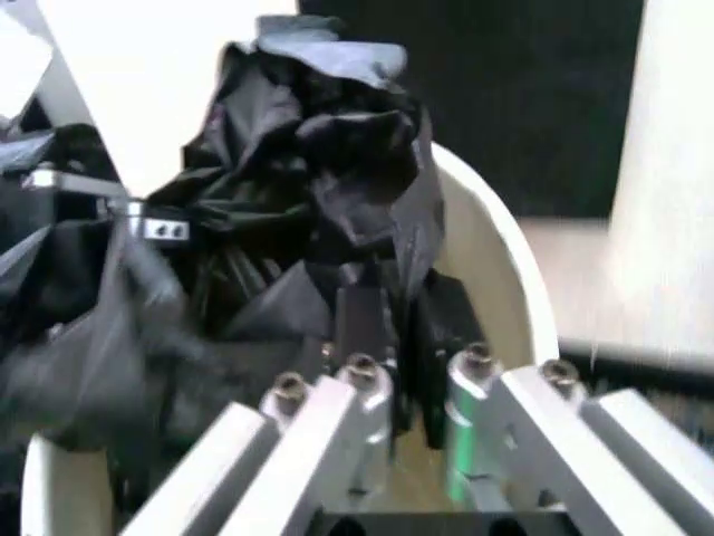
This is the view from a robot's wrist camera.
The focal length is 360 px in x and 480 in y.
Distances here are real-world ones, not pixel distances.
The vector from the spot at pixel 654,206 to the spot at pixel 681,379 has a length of 0.181 m.
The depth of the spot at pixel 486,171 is 0.372 m.
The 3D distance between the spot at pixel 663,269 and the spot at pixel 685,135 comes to 0.108 m.
